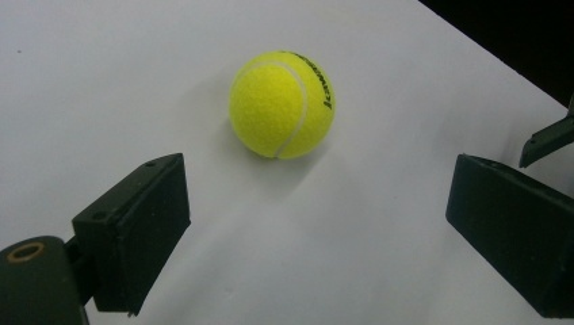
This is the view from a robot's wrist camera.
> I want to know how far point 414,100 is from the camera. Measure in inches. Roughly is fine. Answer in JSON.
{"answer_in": 11}
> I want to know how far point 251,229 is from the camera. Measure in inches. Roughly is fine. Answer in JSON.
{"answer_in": 7}
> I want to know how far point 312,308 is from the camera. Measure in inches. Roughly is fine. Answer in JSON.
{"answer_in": 7}
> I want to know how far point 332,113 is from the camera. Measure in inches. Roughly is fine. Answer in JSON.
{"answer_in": 7}
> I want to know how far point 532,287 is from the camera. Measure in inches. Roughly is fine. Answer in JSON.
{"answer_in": 3}
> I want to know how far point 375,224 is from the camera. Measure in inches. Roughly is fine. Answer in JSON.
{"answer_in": 8}
